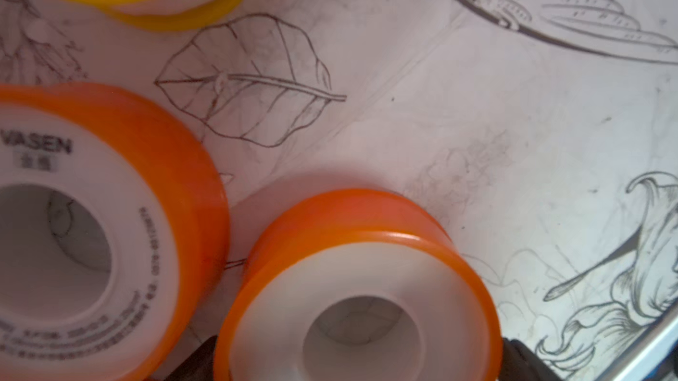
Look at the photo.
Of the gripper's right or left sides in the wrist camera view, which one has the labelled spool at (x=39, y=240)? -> left
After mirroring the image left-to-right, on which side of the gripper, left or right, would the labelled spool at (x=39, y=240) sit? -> right
